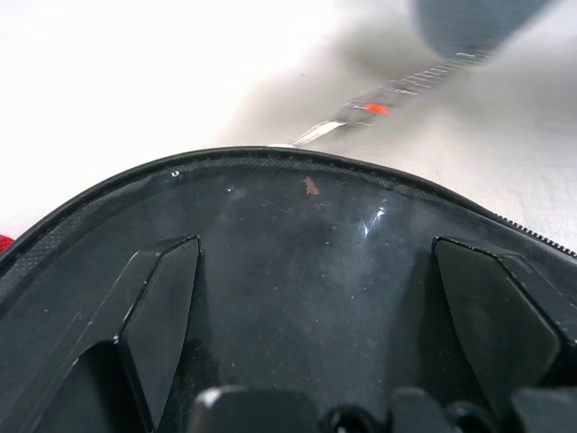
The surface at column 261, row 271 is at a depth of 10.3 cm.
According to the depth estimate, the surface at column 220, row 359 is 9.2 cm from the camera.
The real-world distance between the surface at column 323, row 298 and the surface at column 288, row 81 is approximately 11.1 cm.
